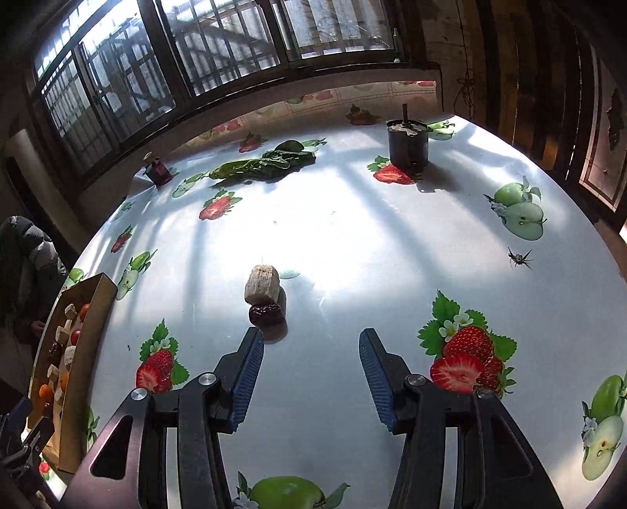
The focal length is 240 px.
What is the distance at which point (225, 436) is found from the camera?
136 mm

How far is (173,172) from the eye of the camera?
0.570m

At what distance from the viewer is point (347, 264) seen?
212mm

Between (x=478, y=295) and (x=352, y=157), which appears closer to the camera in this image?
(x=478, y=295)

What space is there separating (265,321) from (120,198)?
182.3cm

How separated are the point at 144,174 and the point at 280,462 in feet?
2.354

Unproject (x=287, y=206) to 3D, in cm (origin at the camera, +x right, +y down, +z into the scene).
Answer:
(-2.8, -8.0, 29.3)

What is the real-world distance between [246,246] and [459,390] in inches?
9.55

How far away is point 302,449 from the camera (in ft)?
0.404

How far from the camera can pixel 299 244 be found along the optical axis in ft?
0.796

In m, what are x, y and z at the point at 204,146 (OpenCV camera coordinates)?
(-0.292, -0.344, 0.557)

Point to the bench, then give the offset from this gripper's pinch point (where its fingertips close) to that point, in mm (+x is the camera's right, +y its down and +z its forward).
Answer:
[352,235], offset (41, -71, 105)

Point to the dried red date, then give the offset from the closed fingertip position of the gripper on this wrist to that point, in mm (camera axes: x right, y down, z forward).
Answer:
[266,314], offset (-35, -2, 53)

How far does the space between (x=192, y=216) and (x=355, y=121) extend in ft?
1.299

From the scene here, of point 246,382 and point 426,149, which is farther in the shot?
point 426,149

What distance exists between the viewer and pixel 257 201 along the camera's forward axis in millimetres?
320

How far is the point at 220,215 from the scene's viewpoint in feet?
1.049

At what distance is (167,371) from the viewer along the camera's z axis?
0.180m

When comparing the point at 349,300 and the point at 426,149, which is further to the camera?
the point at 426,149

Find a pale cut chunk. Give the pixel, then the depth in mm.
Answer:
(263,283), 188 mm
